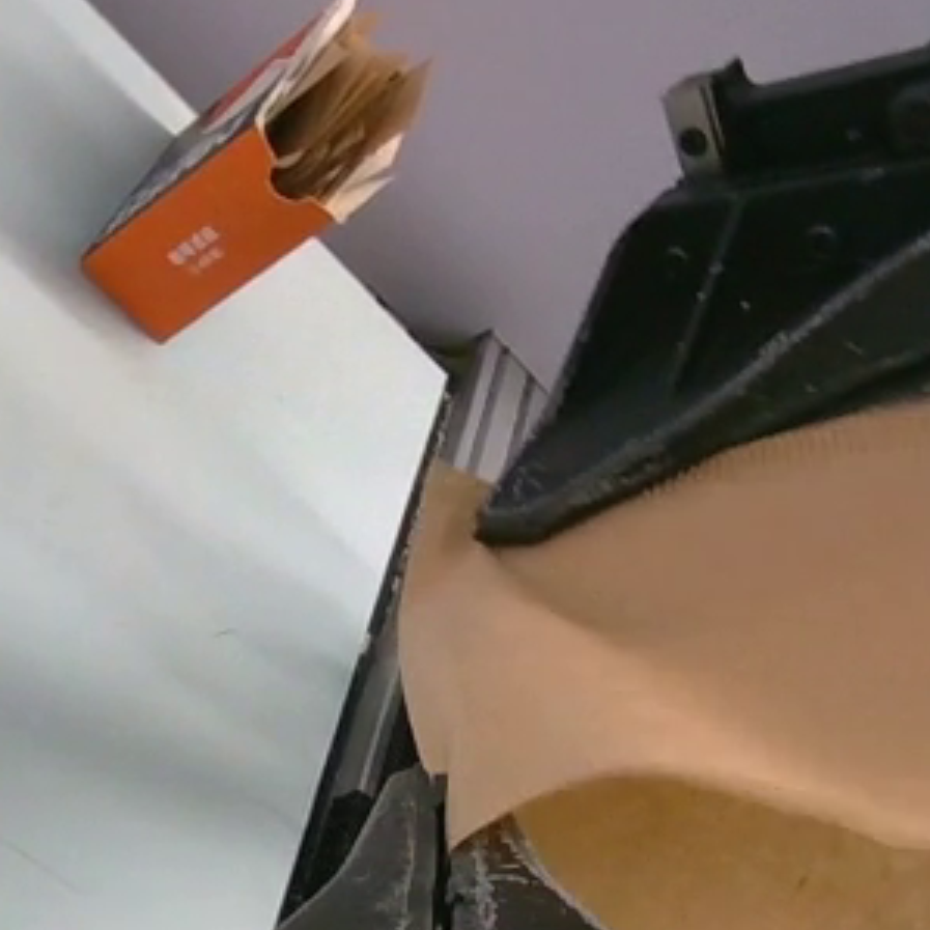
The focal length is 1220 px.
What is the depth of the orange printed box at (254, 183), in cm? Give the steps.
Physical size ≈ 17.6 cm
Endpoints: (119, 302), (400, 56)
Size in the image = √((400 - 119)² + (302 - 56)²) = 373 px
Depth = focal length × physical size / size in the image = 1220 × 17.6 / 373 = 57.6 cm
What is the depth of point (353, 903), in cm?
10.1
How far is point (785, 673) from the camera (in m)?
0.166
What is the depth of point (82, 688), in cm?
51.8
